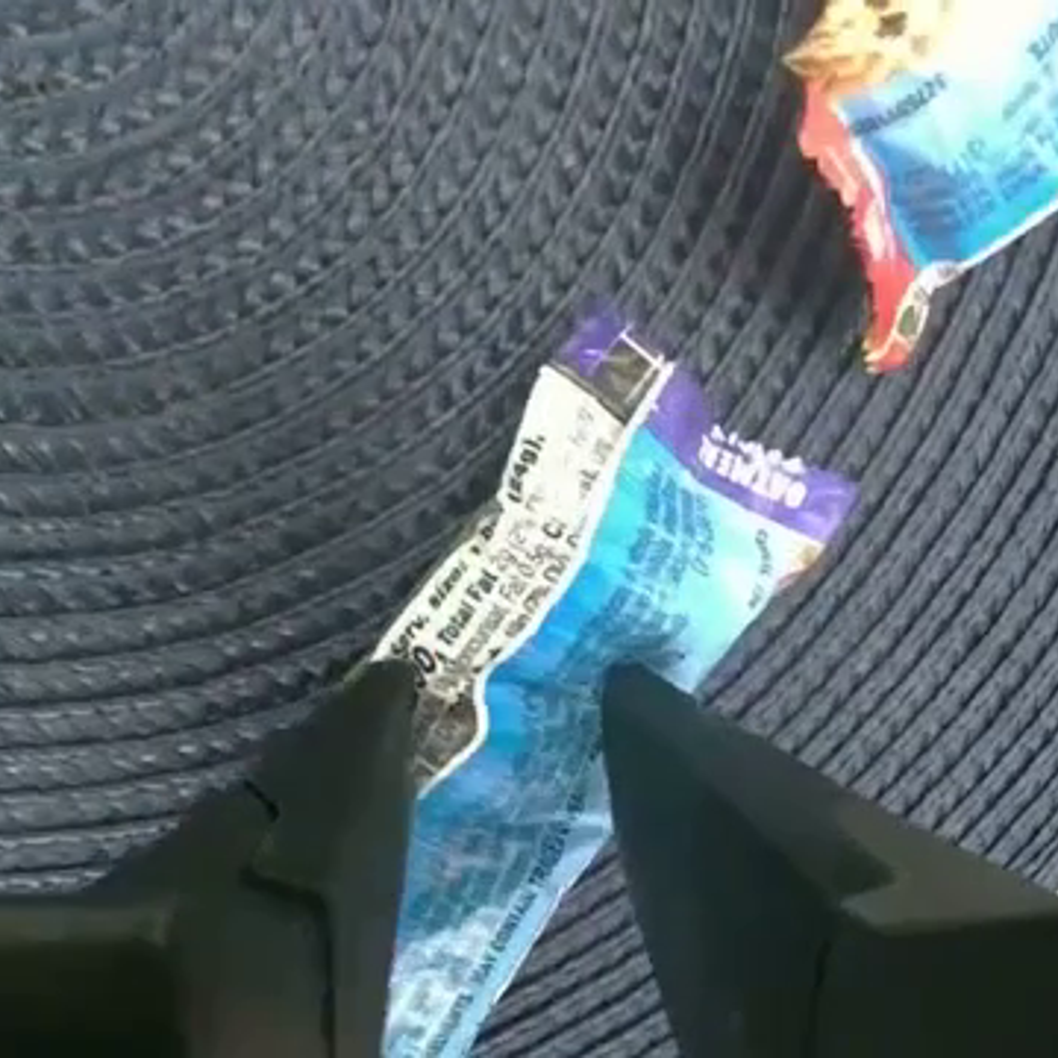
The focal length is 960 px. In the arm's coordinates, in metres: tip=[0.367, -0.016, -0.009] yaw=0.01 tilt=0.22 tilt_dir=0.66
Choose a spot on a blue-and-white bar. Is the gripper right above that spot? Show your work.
Blue-and-white bar: at (606, 630)
Spot straight below the gripper: (510, 699)
Offset right in the image ≈ 0.009 m
Offset up in the image ≈ 0.009 m
Image right, in the arm's axes = (cos(yaw), sin(yaw)) = (cos(0.01), sin(0.01)) = (1.000, 0.010)
Image up, in the arm's axes = (-sin(yaw), cos(yaw)) = (-0.010, 1.000)
Move = offset right * image right + offset up * image up = 0.009 * (1.000, 0.010) + 0.009 * (-0.010, 1.000) = (0.009, 0.009) m
Goal = tip + move = (0.367, -0.016) + (0.009, 0.009) = (0.376, -0.007) m
Length of the move = sqrt(0.009^2 + 0.009^2) = 0.013 m
Lined up (within 0.02 m)? 0.013 < 0.02, so yes
